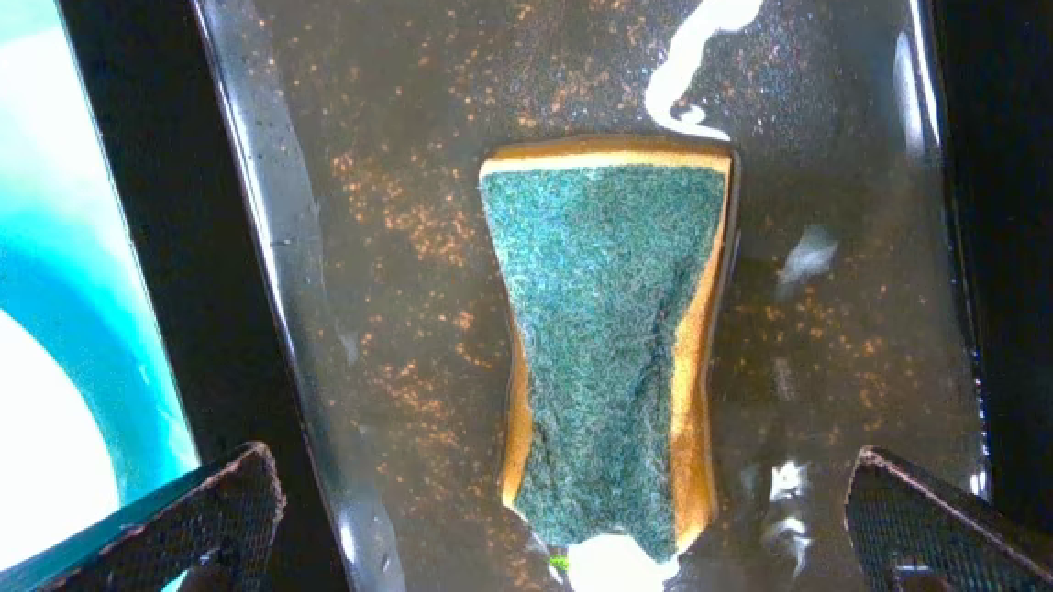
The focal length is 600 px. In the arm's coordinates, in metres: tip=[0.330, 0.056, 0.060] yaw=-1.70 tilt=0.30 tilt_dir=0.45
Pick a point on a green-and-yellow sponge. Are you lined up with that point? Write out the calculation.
Green-and-yellow sponge: pixel (609, 354)
Spot straight below the gripper: (586, 392)
Gap right in the image ≈ 0.004 m
Gap up in the image ≈ 0.009 m
Image right, in the arm's axes = (cos(yaw), sin(yaw)) = (cos(-1.70), sin(-1.70)) = (-0.129, -0.992)
Image up, in the arm's axes = (-sin(yaw), cos(yaw)) = (0.992, -0.129)
Move = gap right · image right + gap up · image up = 0.004 · (-0.129, -0.992) + 0.009 · (0.992, -0.129) = (0.008, -0.005) m
New position = tip + move = (0.330, 0.056) + (0.008, -0.005) = (0.338, 0.051) m
Distance to move = √(0.008² + (-0.005)²) = 0.009 m
Lined up (within 0.02 m)? 0.009 < 0.02, so yes
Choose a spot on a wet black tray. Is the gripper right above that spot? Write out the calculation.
Wet black tray: pixel (345, 116)
Spot straight below the gripper: (586, 392)
Gap right in the image ≈ -0.069 m
Gap up in the image ≈ 0.061 m
Image right, in the arm's axes = (cos(yaw), sin(yaw)) = (cos(-1.70), sin(-1.70)) = (-0.129, -0.992)
Image up, in the arm's axes = (-sin(yaw), cos(yaw)) = (0.992, -0.129)
Move = gap right · image right + gap up · image up = -0.069 · (-0.129, -0.992) + 0.061 · (0.992, -0.129) = (0.069, 0.061) m
New position = tip + move = (0.330, 0.056) + (0.069, 0.061) = (0.399, 0.117) m
Distance to move = √(0.069² + 0.061²) = 0.092 m
Lined up (within 0.02 m)? 0.092 ≥ 0.02, so no
